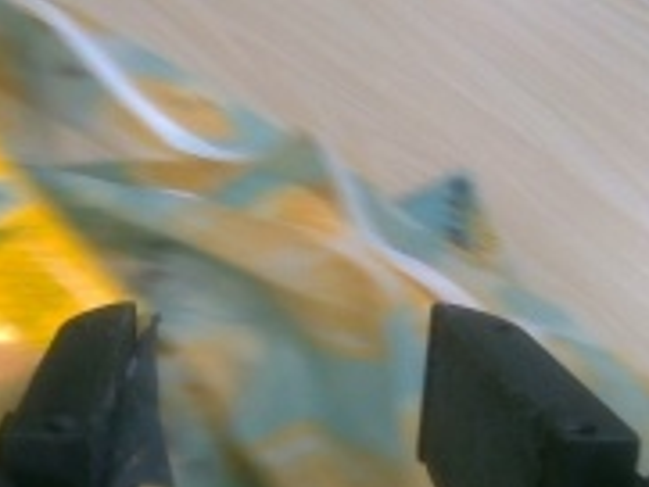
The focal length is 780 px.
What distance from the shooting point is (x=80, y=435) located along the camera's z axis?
6.8 cm

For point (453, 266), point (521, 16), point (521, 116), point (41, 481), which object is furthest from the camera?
point (521, 16)

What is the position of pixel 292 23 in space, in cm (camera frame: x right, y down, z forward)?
(-1.6, -9.7, 35.6)

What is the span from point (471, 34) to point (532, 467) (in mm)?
310

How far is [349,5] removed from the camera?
14.49 inches

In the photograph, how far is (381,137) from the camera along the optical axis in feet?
1.03

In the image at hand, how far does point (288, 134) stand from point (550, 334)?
0.392 ft

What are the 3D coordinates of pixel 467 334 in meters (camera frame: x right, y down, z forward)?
(0.017, 0.011, 0.096)

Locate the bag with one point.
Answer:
[259,259]

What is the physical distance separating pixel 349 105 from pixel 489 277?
96mm

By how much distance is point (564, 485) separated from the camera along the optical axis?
73mm

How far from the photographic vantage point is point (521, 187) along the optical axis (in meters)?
0.30

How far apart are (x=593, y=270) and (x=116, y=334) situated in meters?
0.22

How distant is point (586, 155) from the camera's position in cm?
31.9

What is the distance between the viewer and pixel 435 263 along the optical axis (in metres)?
0.27

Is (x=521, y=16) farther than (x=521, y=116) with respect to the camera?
Yes

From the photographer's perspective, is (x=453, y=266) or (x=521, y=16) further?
(x=521, y=16)

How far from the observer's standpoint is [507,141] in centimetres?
32.0
